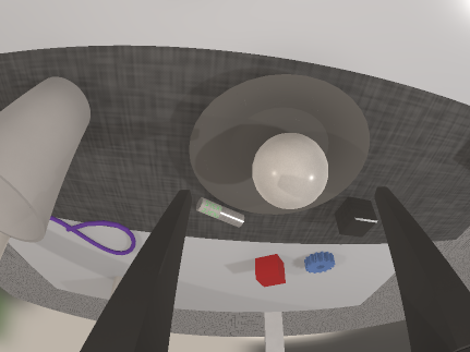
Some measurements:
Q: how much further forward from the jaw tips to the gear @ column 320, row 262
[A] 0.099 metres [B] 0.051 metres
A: A
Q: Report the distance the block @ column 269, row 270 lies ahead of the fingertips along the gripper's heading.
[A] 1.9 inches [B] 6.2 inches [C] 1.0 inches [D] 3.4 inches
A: D
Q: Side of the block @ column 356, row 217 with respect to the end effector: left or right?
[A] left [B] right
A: B
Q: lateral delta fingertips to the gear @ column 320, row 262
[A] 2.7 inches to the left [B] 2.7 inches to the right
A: B
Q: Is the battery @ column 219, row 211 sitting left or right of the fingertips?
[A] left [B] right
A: A
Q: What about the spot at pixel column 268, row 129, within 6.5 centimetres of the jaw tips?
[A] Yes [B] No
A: B
